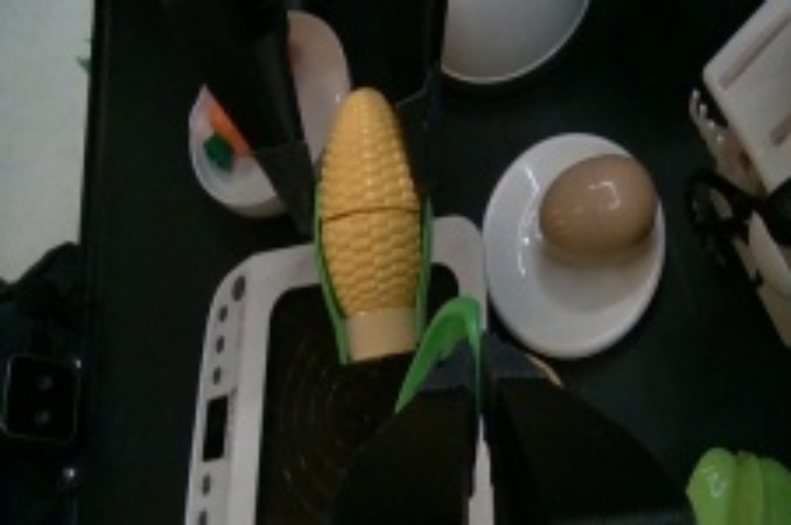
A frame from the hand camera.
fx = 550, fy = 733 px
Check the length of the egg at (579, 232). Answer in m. ~0.057 m
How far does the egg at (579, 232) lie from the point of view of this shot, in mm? ~276 mm
